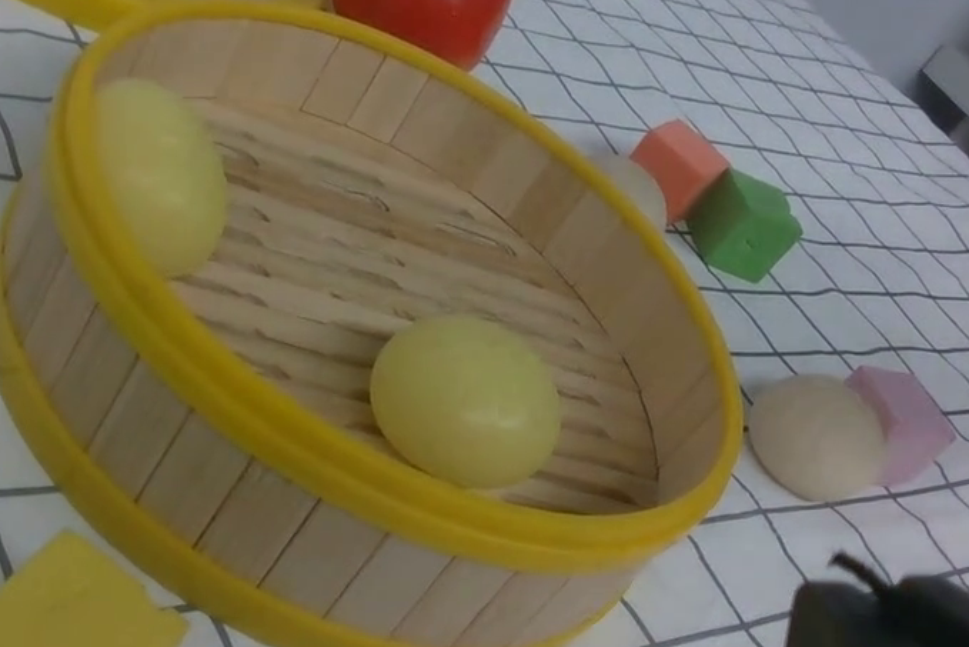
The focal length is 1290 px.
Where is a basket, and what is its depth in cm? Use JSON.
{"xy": [418, 207], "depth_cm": 45.4}
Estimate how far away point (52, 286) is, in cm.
31.5
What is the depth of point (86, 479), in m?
0.316
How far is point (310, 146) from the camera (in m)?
0.443
